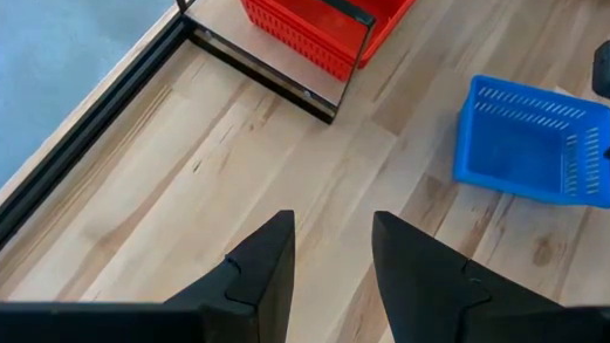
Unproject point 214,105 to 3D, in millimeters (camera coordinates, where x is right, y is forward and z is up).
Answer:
(-103, 430, 75)

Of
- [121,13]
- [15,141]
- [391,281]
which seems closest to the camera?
[391,281]

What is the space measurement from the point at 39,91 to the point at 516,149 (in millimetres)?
1476

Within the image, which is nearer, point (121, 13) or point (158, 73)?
point (158, 73)

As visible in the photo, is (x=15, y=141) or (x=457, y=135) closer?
(x=457, y=135)

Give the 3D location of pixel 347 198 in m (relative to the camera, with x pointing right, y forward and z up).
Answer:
(0.046, 0.413, -0.029)

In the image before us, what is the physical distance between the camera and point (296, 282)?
15.33 inches

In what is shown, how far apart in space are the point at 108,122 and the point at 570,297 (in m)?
0.53

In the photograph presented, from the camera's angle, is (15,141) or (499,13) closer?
(499,13)

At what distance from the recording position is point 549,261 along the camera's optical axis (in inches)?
16.02

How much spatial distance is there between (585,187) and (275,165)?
1.086 feet

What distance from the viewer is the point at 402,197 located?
1.366ft

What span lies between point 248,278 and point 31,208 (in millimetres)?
416

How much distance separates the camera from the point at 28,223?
38.5 cm

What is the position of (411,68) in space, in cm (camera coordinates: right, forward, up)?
(13.0, 45.8, 12.6)

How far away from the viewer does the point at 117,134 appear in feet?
1.36

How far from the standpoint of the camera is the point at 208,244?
39.3 cm

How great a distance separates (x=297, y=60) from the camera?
0.40m

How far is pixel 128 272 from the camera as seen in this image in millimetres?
381

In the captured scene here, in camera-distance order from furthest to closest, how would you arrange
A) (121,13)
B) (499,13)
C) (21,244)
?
(121,13) > (499,13) > (21,244)

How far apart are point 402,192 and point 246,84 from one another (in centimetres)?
21.6

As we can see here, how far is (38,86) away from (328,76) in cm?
133.5

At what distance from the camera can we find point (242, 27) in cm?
40.5
